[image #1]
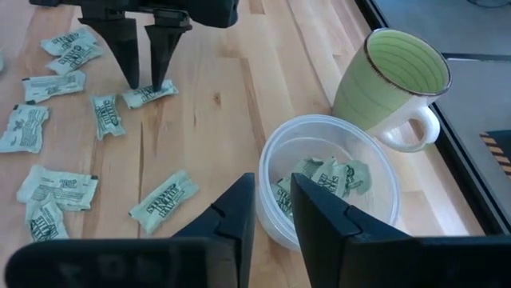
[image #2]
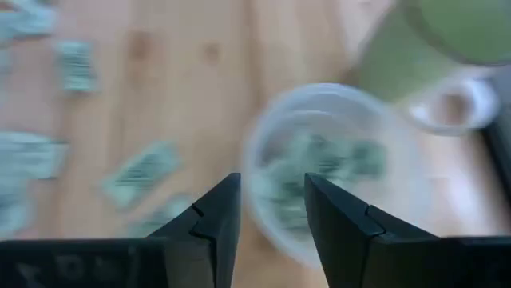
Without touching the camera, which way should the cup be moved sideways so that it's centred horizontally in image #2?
left

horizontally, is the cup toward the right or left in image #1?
right

